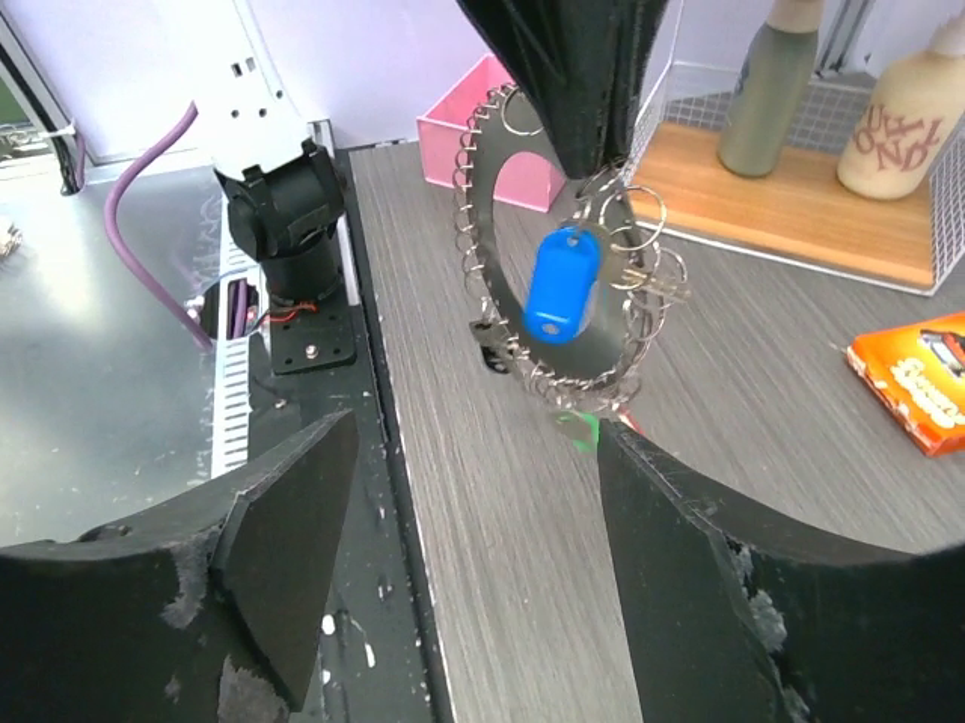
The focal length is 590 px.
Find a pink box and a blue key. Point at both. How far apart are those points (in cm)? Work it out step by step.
Pink box: at (531, 181), depth ≈ 59.7 cm
Blue key: at (567, 256), depth ≈ 20.4 cm
Offset in the image plane ≈ 14.7 cm
Depth offset = 59.7 − 20.4 = 39.3 cm
Distance = √(offset in the image plane² + depth offset²) = √(14.7² + 39.3²) = 42.0 cm
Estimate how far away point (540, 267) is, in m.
0.210
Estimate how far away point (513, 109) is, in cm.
24.0
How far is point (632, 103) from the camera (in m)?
0.185
